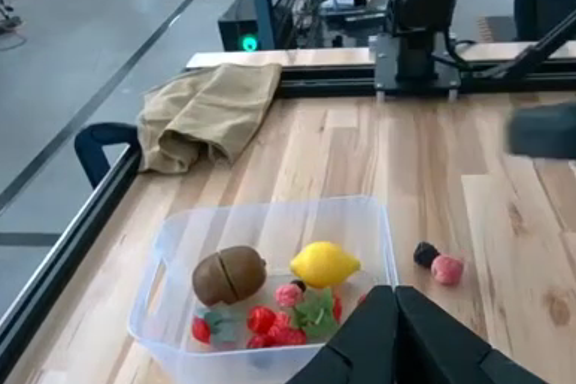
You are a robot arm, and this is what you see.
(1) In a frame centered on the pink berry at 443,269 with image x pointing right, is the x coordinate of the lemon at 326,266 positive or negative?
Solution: negative
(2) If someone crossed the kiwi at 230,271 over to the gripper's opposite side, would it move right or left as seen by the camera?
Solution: right
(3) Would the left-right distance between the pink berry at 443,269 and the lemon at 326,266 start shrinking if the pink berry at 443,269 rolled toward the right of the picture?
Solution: no
